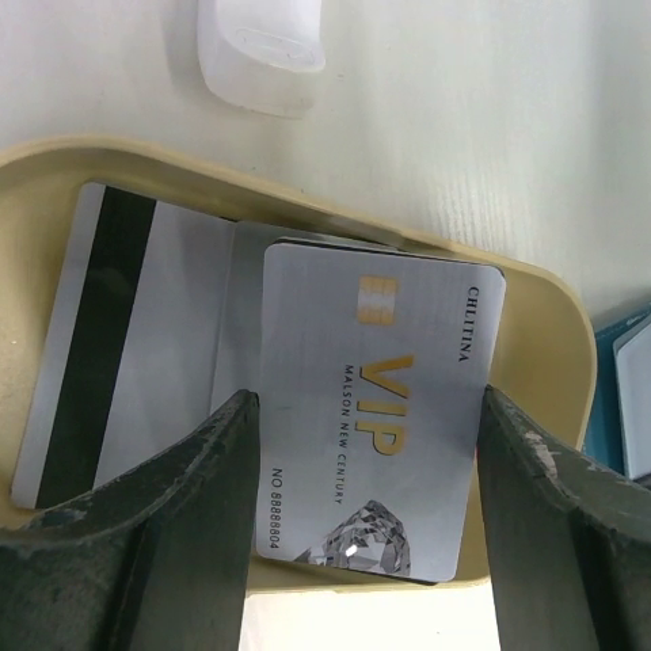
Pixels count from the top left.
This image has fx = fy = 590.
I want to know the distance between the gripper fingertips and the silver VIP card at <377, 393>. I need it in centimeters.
1.1 centimeters.
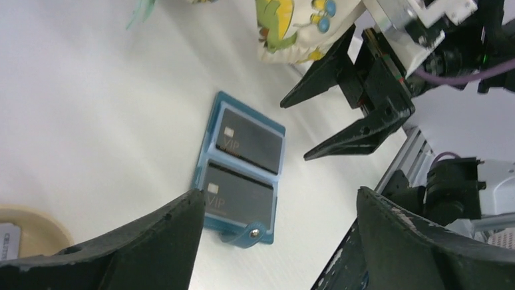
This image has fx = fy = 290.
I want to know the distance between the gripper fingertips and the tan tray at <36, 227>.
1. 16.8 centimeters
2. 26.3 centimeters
1.
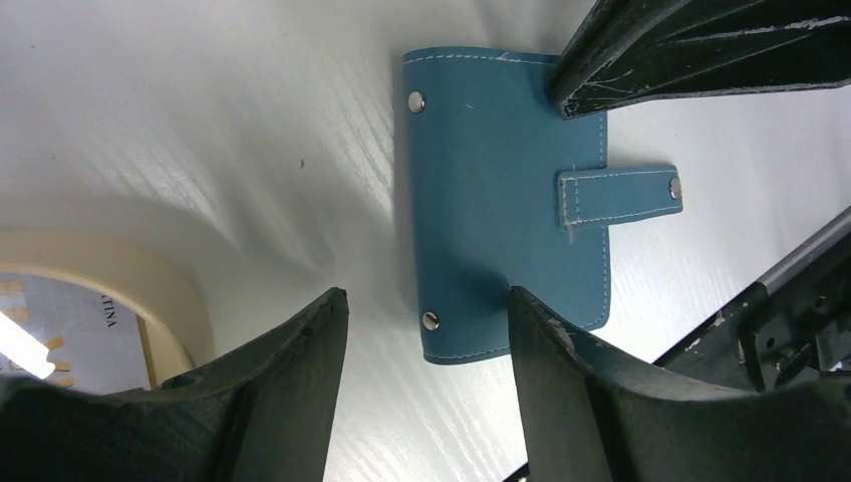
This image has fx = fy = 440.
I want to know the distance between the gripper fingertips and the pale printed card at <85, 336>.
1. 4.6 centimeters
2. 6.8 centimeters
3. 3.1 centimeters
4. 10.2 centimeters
4.
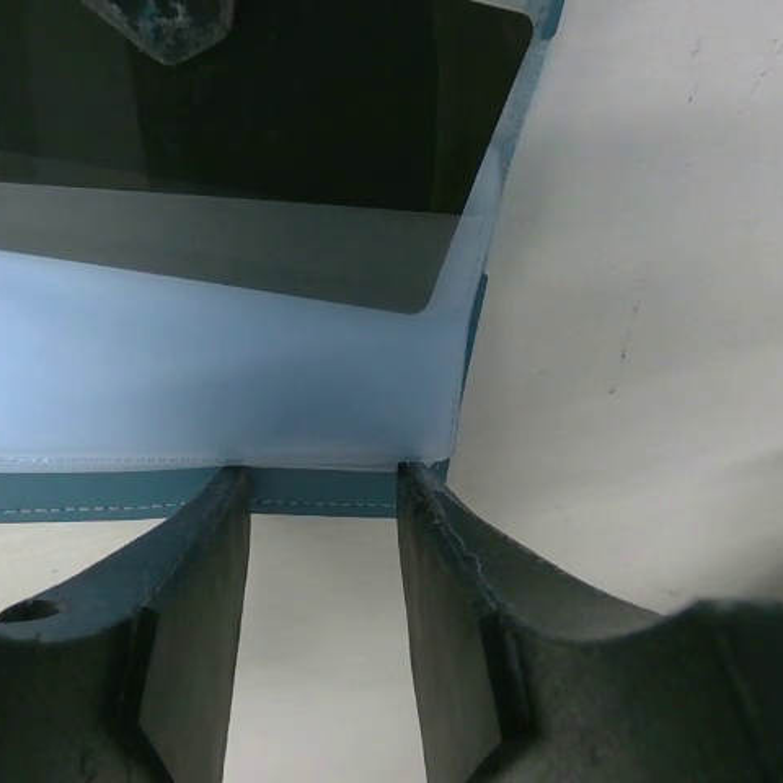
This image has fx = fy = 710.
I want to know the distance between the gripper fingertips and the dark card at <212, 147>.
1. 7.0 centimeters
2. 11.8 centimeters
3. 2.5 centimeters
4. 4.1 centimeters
1.
